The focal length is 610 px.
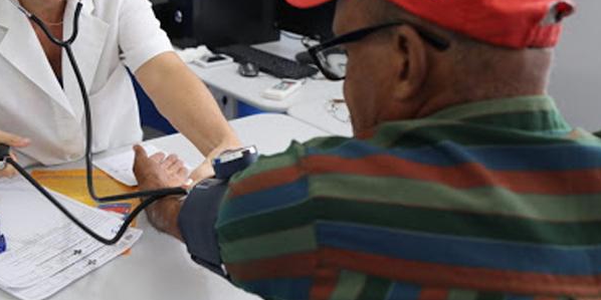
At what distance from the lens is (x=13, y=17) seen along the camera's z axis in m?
1.23

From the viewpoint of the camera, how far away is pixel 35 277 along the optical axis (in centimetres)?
87

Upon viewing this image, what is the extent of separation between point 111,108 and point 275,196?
954mm

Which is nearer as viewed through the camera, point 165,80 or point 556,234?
point 556,234

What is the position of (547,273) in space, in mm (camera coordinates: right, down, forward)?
(205, 103, 522)

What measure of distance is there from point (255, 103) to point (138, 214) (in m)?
0.92

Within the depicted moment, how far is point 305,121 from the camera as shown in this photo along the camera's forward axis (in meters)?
1.67

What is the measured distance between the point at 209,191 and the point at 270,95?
1.18 m

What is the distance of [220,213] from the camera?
644mm

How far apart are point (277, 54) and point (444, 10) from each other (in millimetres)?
1874

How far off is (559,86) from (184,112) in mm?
1498

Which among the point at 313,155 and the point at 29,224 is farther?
the point at 29,224

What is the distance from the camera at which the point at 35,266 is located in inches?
35.1

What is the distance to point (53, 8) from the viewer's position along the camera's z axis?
4.21ft

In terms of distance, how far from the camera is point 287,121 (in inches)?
62.6

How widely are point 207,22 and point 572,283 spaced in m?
2.02

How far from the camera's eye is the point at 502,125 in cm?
57

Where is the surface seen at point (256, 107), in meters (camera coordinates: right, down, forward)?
(-0.14, -0.13, 1.93)

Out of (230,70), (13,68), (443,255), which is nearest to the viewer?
(443,255)

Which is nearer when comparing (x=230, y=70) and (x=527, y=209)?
(x=527, y=209)

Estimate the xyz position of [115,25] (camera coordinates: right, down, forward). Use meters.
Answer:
(-0.42, -0.28, 1.36)

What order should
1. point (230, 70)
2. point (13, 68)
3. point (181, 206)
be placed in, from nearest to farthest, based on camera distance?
point (181, 206)
point (13, 68)
point (230, 70)

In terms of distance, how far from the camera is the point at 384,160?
0.56m
